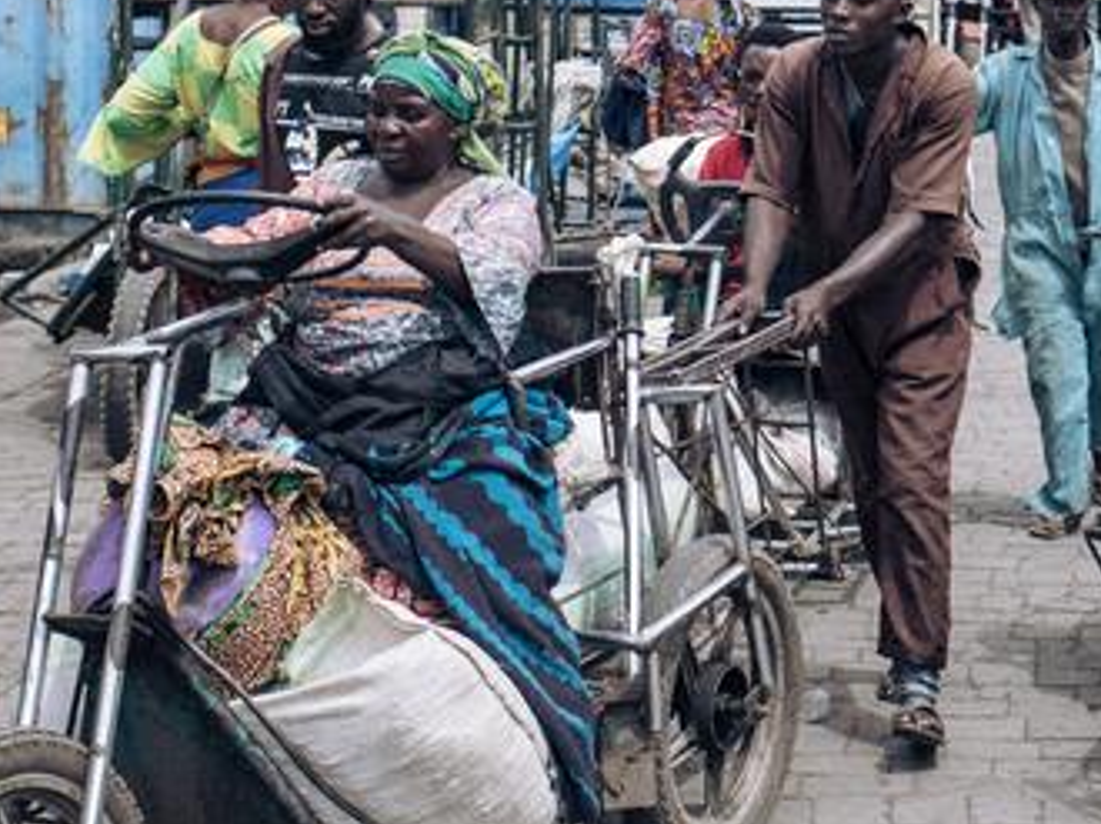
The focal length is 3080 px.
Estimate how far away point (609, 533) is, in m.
5.97
